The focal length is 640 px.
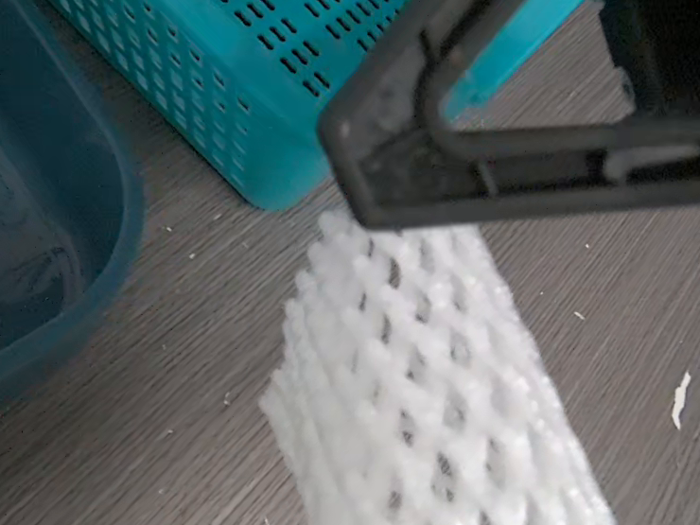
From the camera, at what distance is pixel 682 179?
7.0cm

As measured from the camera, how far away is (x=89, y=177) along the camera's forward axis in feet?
0.727

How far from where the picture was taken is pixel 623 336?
1.119ft

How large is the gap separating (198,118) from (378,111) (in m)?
0.197

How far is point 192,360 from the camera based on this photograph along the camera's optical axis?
25.0cm

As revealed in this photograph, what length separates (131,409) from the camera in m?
0.234

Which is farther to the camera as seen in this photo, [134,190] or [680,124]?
[134,190]

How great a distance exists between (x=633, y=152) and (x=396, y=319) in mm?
38

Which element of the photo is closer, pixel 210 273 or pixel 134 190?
pixel 134 190

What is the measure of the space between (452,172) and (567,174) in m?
0.013

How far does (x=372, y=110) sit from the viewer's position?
74 mm

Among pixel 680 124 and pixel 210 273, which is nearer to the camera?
pixel 680 124

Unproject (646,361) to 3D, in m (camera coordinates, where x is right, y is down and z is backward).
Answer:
(0.162, 0.052, -0.340)

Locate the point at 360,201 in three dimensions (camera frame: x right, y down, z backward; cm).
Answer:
(0.2, -0.6, -7.6)

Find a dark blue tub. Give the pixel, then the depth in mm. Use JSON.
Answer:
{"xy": [116, 208], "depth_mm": 204}

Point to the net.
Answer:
(466,520)

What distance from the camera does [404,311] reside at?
0.307 feet

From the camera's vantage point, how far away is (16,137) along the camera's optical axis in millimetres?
252
